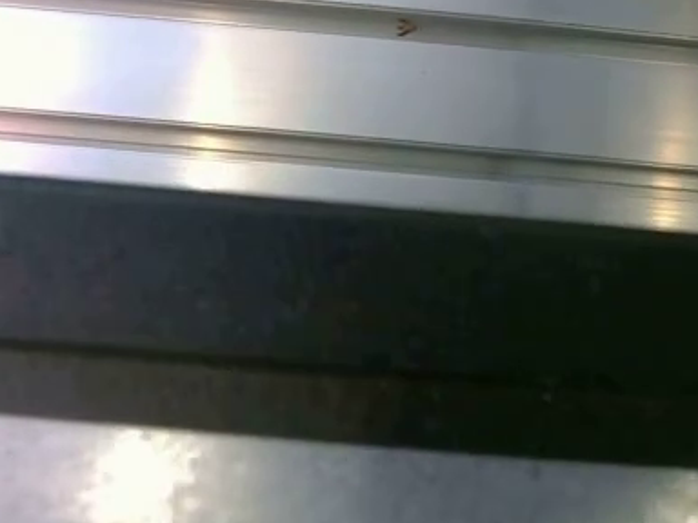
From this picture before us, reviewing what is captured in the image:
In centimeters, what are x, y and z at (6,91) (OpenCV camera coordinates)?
(-9.9, -5.0, 21.6)

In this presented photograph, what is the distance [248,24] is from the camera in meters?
0.218

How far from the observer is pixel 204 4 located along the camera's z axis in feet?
0.716

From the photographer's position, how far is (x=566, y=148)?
0.210m

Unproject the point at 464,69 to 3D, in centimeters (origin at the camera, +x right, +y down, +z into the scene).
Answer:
(3.5, -5.8, 21.4)

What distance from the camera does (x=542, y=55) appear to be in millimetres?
212

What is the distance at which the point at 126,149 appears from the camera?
0.216m

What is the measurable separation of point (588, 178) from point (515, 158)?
0.076 ft

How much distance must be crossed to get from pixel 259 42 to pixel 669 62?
12.5 cm

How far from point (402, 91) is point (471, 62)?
0.023 meters

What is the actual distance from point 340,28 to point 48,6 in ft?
0.287

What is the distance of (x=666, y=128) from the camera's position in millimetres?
208

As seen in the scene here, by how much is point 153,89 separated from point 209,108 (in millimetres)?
17

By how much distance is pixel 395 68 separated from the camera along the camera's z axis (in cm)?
21.5

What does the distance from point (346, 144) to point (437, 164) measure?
2.8 cm

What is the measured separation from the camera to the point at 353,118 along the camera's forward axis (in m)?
0.214

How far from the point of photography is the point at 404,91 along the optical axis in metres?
0.214

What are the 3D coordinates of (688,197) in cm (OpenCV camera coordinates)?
(10.3, -2.0, 21.1)
